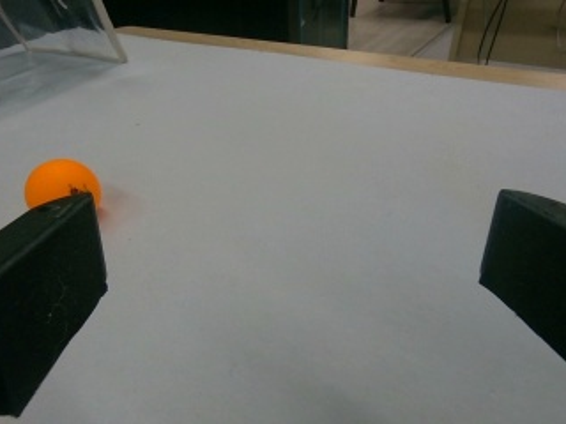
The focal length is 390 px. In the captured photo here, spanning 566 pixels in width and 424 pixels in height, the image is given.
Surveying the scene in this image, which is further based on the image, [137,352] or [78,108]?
[78,108]

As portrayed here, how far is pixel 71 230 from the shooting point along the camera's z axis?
0.074m

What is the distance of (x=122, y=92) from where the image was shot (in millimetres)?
390

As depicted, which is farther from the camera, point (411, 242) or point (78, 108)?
point (78, 108)

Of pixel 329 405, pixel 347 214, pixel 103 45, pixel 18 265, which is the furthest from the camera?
pixel 103 45

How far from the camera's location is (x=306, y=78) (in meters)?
0.385

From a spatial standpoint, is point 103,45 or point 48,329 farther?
point 103,45

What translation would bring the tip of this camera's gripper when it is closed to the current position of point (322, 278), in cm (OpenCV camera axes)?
(1.5, 2.5, 7.2)

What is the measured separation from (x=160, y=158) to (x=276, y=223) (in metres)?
0.118

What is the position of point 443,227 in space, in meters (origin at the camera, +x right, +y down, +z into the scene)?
(0.084, 0.008, 0.207)

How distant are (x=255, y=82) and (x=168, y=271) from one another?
0.834 ft

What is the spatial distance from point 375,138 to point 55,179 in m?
0.211

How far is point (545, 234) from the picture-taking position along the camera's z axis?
0.247ft

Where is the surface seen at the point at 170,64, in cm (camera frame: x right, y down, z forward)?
(-13.3, -17.5, 44.7)

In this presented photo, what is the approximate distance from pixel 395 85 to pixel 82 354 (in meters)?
0.325

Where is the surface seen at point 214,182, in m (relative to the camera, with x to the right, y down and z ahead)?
(-0.045, -0.019, 0.252)

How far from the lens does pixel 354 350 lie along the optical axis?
154mm

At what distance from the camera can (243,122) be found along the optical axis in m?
0.319

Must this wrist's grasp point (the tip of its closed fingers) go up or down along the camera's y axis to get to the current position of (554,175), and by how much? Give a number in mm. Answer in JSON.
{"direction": "up", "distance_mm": 28}

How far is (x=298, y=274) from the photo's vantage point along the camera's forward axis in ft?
0.614

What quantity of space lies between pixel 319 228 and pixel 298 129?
11.7 cm

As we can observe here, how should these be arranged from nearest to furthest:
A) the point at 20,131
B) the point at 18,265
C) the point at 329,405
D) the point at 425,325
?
the point at 18,265
the point at 329,405
the point at 425,325
the point at 20,131

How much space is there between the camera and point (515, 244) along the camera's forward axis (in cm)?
8.2

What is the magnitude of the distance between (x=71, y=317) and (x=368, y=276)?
13.8 centimetres

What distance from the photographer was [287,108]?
33.4cm

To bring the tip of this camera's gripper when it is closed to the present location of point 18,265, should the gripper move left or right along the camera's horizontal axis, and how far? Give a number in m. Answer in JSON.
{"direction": "left", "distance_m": 0.046}

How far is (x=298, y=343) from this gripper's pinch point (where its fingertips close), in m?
0.066
